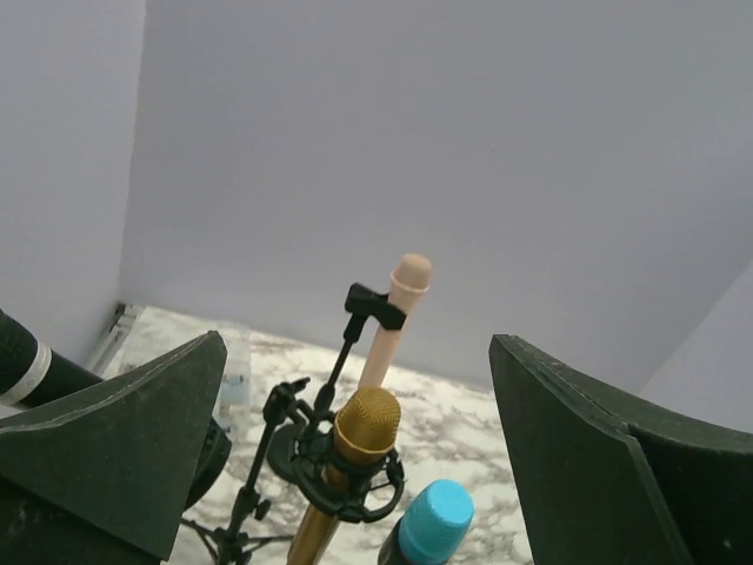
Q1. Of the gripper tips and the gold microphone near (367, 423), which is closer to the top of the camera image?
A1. the gripper tips

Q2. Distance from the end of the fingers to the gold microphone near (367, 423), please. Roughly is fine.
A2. 20 cm

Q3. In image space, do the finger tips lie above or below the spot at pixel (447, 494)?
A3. above

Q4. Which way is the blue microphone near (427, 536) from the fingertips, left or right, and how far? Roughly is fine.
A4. right by 4 cm

